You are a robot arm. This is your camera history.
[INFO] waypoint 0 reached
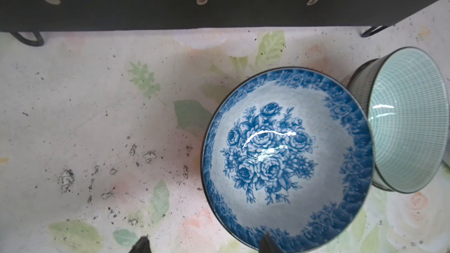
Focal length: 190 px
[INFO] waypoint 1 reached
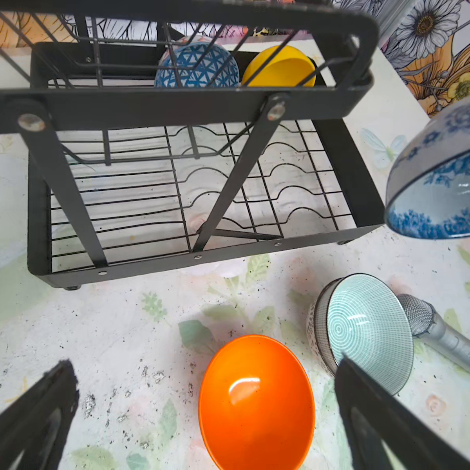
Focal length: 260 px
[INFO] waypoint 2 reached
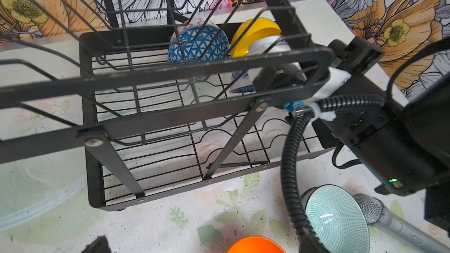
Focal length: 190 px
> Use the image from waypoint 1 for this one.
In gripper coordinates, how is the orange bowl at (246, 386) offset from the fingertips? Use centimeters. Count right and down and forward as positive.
(4.5, 18.0, 11.7)
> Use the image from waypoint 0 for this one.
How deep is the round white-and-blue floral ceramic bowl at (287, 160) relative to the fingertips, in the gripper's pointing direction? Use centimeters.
8.5
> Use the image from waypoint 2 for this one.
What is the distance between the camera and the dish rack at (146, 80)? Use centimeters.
7.6
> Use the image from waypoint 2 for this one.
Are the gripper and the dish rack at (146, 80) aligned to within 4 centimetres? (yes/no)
No.
